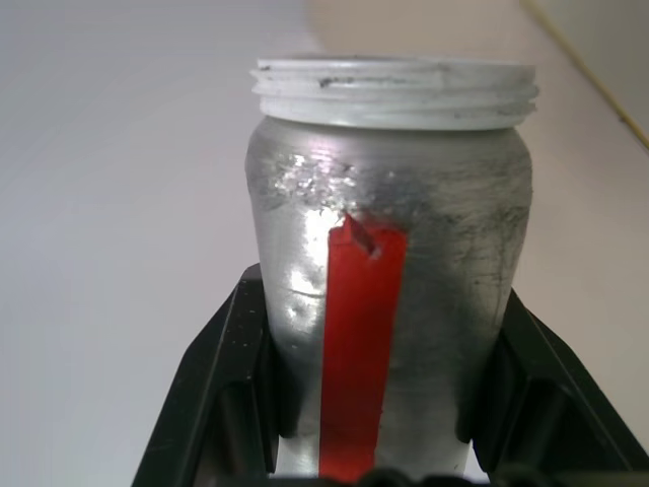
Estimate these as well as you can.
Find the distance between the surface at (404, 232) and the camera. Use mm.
54 mm, roughly.
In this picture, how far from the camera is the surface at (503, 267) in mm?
Somewhere near 60 mm.
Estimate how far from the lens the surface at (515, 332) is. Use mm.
Maybe 68 mm.
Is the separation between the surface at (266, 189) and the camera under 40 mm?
nope
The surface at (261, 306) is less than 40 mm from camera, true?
nope
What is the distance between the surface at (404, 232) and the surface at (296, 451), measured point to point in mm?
Just about 47 mm.
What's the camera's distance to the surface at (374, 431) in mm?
Roughly 65 mm.
